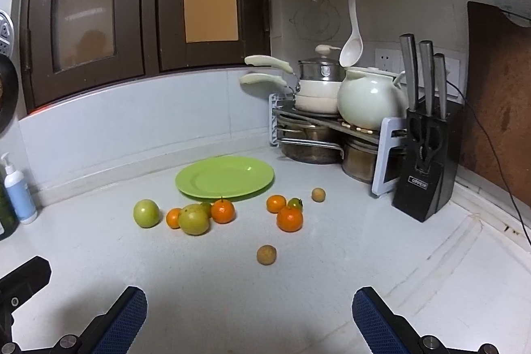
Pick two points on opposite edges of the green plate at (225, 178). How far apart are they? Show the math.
Real size ≈ 22.5 cm
Edge pixels: (175, 178), (274, 178)
Size in pixels = 274 - 175 = 99 px
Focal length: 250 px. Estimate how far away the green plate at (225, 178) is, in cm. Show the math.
Distance = focal length * real size / size in pixels = 250 * 22.5 / 99 = 56.8 cm
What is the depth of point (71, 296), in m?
0.279
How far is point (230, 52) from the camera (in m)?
0.653
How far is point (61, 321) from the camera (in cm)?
23.9
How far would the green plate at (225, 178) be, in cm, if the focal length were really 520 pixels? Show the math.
Distance = focal length * real size / size in pixels = 520 * 22.5 / 99 = 118.2 cm
